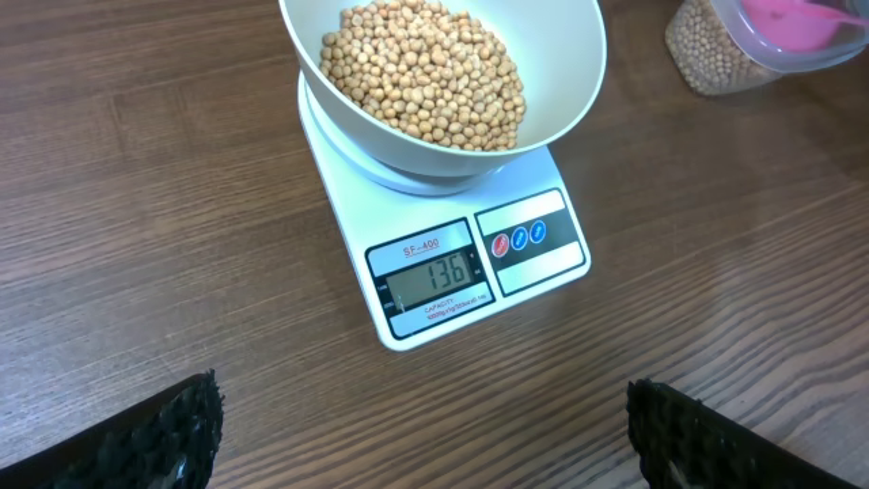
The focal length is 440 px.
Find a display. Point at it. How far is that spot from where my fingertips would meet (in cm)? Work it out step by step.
Where the fingertips would meet: at (430, 402), depth ≈ 9.5 cm
Display: at (441, 273), depth ≈ 26.3 cm
Forward = object depth − fingertip depth = 26.3 − 9.5 = 16.8 cm
Right of the fingertips ≈ 0.5 cm
Down from the fingertips ≈ -1.7 cm
Distance = √(forward² + right² + down²) = √(16.8² + 0.5² + (-1.7)²) = 16.9 cm
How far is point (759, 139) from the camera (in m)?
0.396
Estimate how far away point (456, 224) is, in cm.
27.1
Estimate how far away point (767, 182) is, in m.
0.383
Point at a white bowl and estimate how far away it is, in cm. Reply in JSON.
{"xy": [550, 29], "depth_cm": 26.3}
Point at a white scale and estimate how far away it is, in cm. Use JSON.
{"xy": [466, 243], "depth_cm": 27.1}
